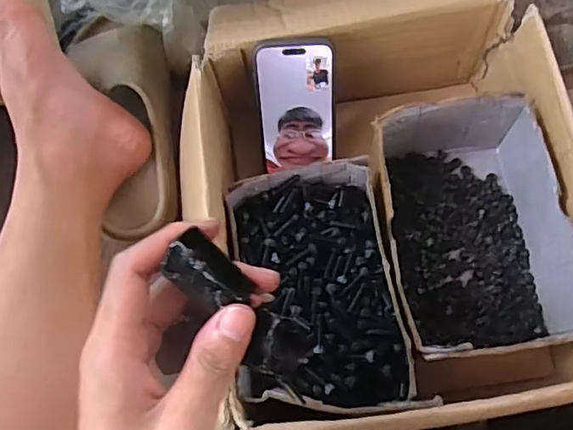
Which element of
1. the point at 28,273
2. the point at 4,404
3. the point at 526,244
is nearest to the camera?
the point at 4,404

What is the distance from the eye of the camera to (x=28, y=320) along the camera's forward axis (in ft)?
1.39

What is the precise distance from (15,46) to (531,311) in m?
0.51

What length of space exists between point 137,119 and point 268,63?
0.14 metres

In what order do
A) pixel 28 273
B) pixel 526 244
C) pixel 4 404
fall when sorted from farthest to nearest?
pixel 526 244, pixel 28 273, pixel 4 404

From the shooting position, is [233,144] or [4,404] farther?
[233,144]

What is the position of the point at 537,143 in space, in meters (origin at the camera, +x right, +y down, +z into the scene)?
(0.214, -0.061, 0.467)

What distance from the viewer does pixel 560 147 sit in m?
0.46

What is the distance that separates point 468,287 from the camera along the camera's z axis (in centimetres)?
52.3

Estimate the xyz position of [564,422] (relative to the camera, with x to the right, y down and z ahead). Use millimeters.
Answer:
(229, 171, 466)

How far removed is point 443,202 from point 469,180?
0.121ft

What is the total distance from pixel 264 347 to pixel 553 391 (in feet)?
0.71

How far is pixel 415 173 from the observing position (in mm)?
552

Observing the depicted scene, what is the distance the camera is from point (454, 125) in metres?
0.51

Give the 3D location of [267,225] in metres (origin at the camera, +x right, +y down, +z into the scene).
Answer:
(-0.016, 0.008, 0.472)

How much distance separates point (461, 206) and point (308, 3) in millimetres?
245

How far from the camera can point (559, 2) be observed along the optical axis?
63.0 cm

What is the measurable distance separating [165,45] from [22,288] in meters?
0.28

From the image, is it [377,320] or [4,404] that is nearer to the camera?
[4,404]

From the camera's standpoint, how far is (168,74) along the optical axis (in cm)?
58.6

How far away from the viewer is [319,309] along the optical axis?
44.8cm

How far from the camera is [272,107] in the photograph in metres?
0.50
